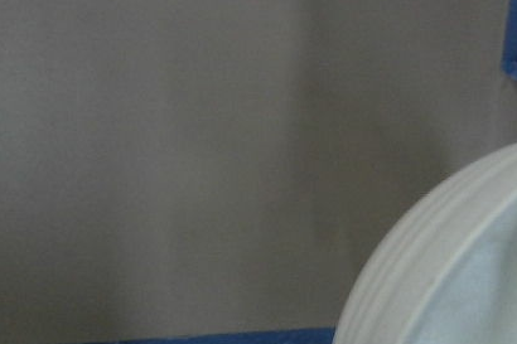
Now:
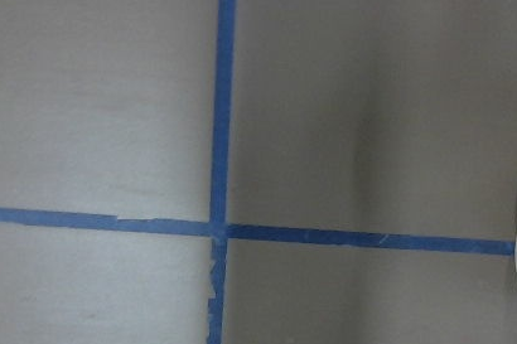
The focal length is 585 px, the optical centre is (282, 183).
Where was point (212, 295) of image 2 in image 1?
out of view
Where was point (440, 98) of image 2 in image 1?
[170, 89]
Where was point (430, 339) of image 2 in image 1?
out of view
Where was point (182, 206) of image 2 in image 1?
out of view
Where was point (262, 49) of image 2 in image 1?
out of view
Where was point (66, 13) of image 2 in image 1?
out of view
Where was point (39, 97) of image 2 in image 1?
out of view
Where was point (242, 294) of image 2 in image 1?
out of view
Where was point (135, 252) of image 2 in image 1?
out of view
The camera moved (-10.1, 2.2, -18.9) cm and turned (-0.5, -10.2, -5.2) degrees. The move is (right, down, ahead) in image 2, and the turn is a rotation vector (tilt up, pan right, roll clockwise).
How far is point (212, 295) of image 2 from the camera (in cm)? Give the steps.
Same point in image 1: out of view, so can't triangulate
Depth by eye ≈ 40.1 cm
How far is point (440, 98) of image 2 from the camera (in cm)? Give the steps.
Same point in image 1: (170, 89)
Lens distortion: small
Without the rotation = (170, 89) rotated by (0.5, 10.2, 5.2) degrees = (284, 80)
Shift in x = 284 - 440 = -156 px
Pixels from centre = 284 - 282 = 2 px
Depth = (focal length × move right - pixels from centre × move ahead) / shift = (585 × (-10.1) - 2 × (-18.9)) / (-156) = (-5908.5 - (-37.8)) / (-156) = -5870.7 / (-156) = 37.6 cm
